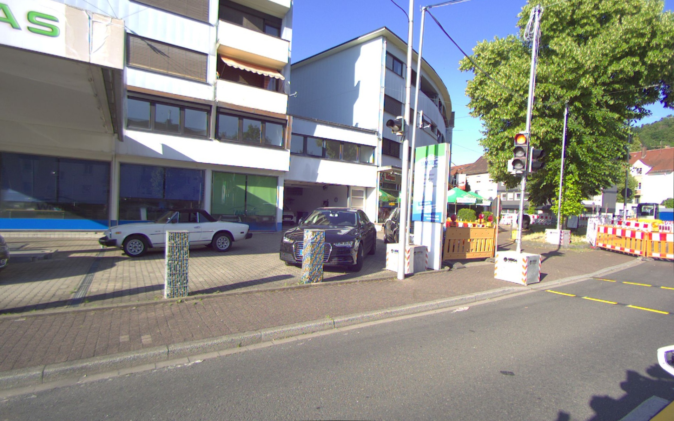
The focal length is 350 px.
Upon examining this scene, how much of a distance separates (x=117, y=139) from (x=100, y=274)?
9.09 meters

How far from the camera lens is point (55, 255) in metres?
8.69

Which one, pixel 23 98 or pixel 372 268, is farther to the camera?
pixel 23 98

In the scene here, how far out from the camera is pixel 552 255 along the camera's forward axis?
39.3 feet

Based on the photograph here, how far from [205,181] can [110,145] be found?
3.95m

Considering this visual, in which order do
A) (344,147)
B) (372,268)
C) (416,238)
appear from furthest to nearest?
(344,147)
(416,238)
(372,268)

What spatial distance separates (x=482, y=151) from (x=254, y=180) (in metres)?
11.7

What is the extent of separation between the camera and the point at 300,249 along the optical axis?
291 inches

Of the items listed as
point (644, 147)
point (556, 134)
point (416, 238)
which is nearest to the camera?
point (416, 238)

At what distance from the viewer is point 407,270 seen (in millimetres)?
7944

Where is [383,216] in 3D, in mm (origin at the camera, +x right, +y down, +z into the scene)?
(2854, 210, 22624)

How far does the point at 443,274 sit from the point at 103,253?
880 cm

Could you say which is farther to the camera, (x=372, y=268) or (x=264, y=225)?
(x=264, y=225)

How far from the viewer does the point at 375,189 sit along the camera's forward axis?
71.0 ft

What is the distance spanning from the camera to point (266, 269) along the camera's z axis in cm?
762

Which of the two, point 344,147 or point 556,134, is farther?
point 344,147

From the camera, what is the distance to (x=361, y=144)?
72.9 ft

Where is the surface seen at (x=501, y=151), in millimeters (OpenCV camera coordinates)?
(7777, -2837, 16563)

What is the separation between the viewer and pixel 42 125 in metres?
12.5

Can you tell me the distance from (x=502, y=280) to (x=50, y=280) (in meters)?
8.86

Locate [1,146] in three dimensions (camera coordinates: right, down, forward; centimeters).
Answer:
(-1222, -232, 1249)

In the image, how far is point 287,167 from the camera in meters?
18.5

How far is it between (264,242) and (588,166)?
50.1 ft
